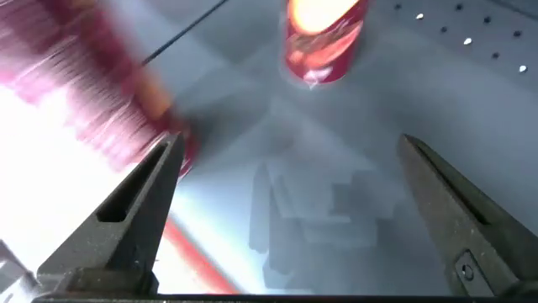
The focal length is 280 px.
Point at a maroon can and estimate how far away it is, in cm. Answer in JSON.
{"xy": [324, 26], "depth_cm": 19.5}
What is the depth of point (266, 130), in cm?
24.6
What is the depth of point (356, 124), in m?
0.245
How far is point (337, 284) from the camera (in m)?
0.193
